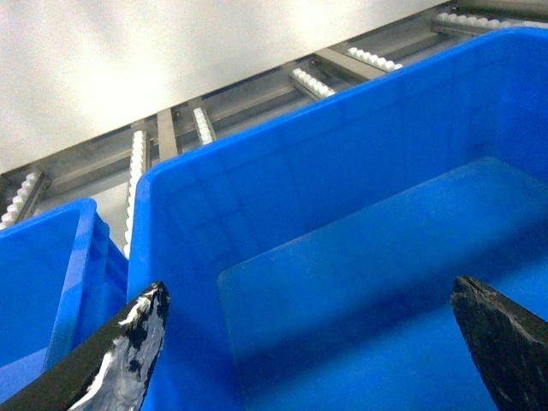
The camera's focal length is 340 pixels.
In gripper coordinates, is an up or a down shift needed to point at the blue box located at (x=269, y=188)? down
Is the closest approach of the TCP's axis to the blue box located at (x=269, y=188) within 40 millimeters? no
